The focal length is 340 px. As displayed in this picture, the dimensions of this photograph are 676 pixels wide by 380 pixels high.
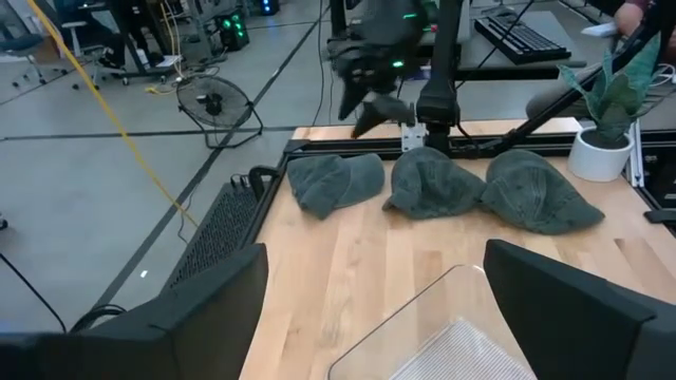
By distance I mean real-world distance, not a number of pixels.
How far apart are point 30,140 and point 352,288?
428.0cm

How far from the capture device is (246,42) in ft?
17.556

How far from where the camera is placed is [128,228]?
2147mm

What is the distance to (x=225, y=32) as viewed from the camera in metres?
5.177

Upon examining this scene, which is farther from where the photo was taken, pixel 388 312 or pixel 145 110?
pixel 145 110

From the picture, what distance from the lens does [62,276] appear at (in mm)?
1884

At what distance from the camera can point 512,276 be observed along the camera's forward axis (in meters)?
0.091

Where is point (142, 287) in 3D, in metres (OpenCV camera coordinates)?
(-1.024, 0.484, 1.748)

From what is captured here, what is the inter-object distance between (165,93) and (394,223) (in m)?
4.227

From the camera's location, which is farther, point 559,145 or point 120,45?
point 120,45

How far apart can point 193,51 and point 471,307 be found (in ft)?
17.736

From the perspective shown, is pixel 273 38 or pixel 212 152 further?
pixel 273 38

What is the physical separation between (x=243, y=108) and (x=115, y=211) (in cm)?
120.9

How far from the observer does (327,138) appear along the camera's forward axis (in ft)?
3.064

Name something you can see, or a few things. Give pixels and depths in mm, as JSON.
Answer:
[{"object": "bin", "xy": [444, 343], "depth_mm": 469}]

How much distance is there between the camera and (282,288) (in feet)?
1.878

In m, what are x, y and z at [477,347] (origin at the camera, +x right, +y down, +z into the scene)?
(0.185, 0.208, 0.458)

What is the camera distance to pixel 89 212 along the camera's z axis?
233.0cm
